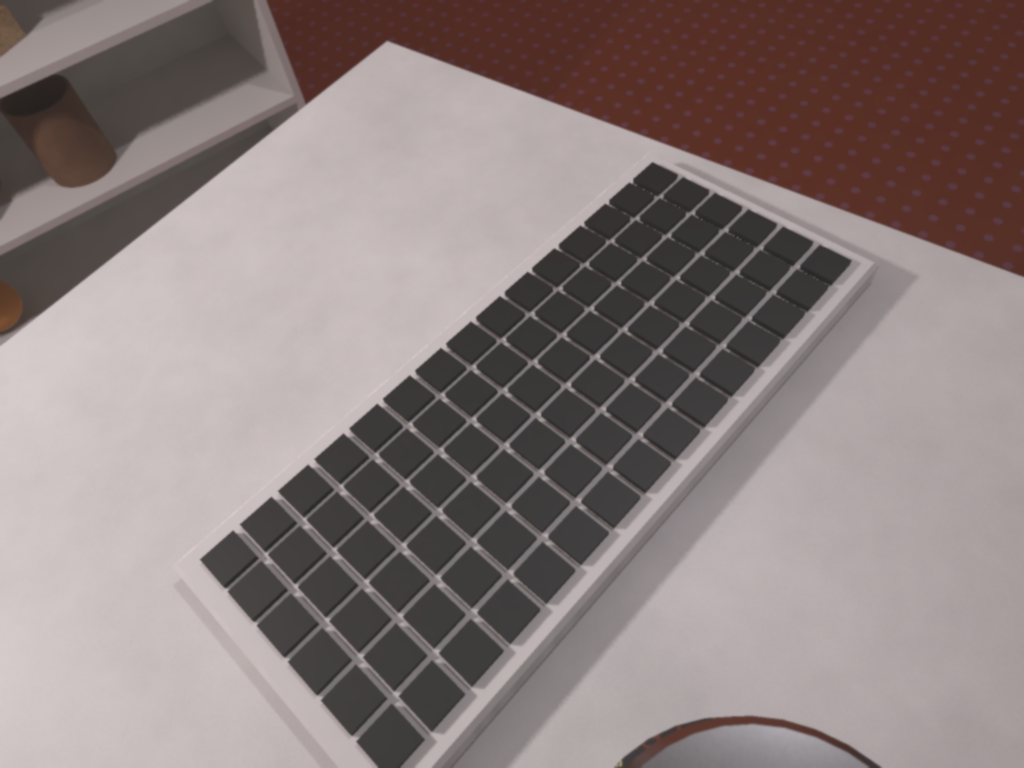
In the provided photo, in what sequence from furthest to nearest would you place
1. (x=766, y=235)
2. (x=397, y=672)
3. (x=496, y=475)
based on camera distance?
(x=766, y=235) → (x=496, y=475) → (x=397, y=672)

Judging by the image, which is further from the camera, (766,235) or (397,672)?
(766,235)

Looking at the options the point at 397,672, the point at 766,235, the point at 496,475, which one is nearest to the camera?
the point at 397,672

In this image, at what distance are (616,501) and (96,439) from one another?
0.24 m

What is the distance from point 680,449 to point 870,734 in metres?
0.11

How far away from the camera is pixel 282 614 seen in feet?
0.91

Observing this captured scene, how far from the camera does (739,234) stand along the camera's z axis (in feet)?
1.17

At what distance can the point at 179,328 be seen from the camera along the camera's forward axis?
38.2 centimetres

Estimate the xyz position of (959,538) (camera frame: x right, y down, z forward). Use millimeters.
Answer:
(167, 58, 283)

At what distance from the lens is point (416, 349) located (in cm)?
35.9

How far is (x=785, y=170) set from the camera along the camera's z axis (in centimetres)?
154.7

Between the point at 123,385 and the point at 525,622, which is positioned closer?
the point at 525,622

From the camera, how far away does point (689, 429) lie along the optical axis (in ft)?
0.99

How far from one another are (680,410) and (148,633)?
227 mm

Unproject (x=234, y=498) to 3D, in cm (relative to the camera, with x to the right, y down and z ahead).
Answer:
(-11.9, 4.9, 32.5)

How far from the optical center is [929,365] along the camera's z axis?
0.33 m

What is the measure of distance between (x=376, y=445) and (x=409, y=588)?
0.06 metres

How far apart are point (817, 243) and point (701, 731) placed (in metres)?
0.27

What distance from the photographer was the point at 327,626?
0.902ft

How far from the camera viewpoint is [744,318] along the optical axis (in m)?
0.33

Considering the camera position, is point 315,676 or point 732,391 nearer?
point 315,676

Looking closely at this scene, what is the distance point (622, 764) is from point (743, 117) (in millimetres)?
1697

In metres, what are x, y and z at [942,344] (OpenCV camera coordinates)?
(0.188, -0.017, 0.331)
